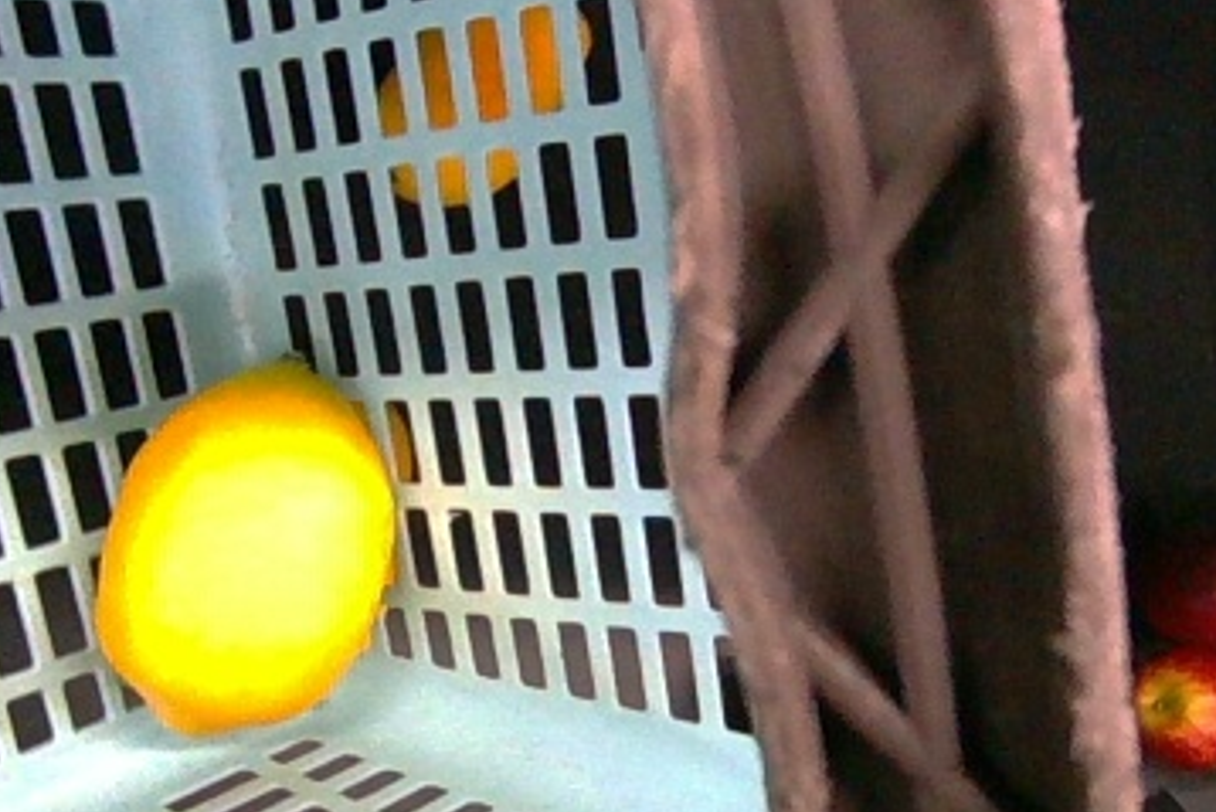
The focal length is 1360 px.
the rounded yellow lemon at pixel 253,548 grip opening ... 6 cm
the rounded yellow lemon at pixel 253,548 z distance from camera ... 28 cm
